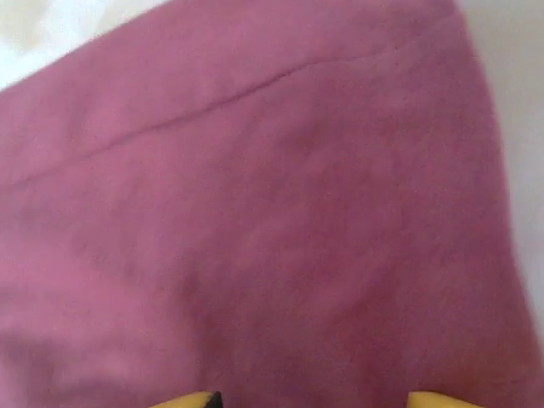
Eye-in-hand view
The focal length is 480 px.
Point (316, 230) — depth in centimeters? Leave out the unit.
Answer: 10.2
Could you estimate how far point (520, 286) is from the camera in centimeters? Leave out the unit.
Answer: 8.9
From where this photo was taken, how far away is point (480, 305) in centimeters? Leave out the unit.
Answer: 9.1
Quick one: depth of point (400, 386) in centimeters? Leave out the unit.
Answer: 9.2
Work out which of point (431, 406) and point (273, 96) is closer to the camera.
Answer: point (431, 406)
